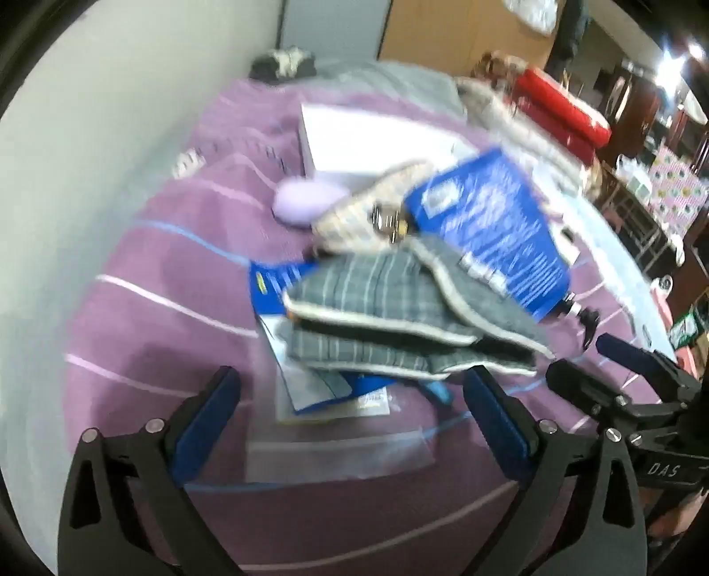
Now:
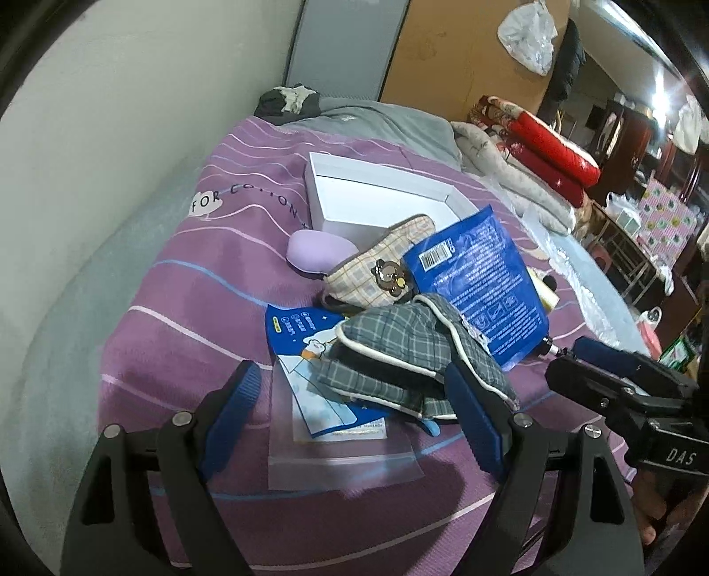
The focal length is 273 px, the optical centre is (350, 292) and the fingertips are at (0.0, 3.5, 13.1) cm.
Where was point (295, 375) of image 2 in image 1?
[280, 340]
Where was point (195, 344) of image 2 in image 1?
[170, 313]
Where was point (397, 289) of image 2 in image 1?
[398, 235]
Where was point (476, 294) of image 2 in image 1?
[489, 242]
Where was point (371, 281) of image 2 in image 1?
[367, 228]
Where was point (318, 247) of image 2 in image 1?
[307, 196]
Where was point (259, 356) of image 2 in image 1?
[241, 321]
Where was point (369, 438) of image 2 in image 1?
[367, 414]
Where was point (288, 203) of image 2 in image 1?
[277, 156]
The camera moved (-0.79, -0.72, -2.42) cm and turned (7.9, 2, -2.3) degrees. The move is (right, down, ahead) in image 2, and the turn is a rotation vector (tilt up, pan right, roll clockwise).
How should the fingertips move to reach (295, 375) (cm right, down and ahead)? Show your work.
In image 1: (280, 340)
Lens distortion: small
Corrected for the turn = (280, 340) rotated by (-7.9, -2, 2.3) degrees = (264, 377)
Disparity in x = 264 − 295 = -31 px
Pixels from centre = 264 − 350 = -86 px
Depth = (focal length × move right − pixels from centre × move ahead) ÷ disparity = (273 × (-0.79) − (-86) × (-2.42)) ÷ (-31) = (-215.67 − 208.12) ÷ (-31) = -423.79 ÷ (-31) = 13.7 cm
Right of the camera ≈ -2.9 cm
Down from the camera ≈ 4.3 cm
Offset = (right, down, depth) − fingertips = (-2.9, 4.3, 13.7) − (0.0, 3.5, 13.1) = (-2.9, 0.8, 0.6) cm
Is that point where the fingertips would close? maybe
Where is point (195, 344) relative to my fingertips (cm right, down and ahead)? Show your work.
In image 1: (170, 313)
Lens distortion: too large to triangulate
Estimated depth ≈ 12.4 cm
Right of the camera ≈ -8.1 cm
Down from the camera ≈ 2.7 cm
Offset = (right, down, depth) − fingertips = (-8.1, 2.7, 12.4) − (0.0, 3.5, 13.1) = (-8.1, -0.8, -0.7) cm
Is that point where the fingertips would close? no
